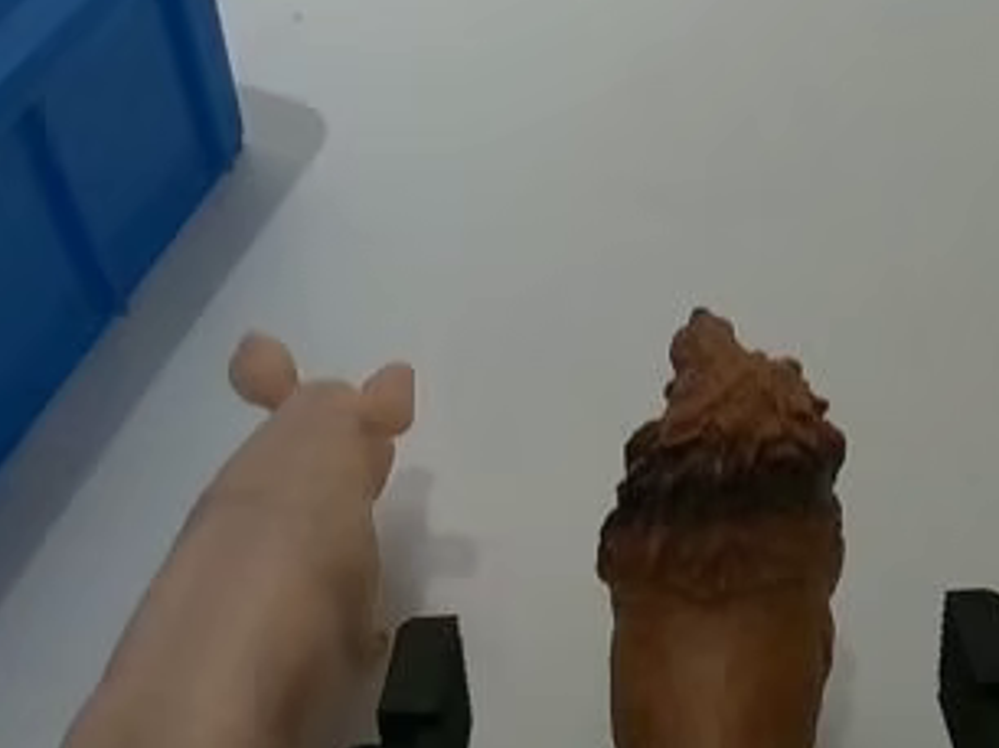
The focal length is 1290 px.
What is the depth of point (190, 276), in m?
0.277
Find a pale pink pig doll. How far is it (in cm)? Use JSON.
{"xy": [249, 641], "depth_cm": 16.6}
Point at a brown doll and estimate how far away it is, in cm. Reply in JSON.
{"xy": [719, 537], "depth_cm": 15.7}
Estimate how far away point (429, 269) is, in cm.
28.1
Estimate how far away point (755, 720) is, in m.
0.151
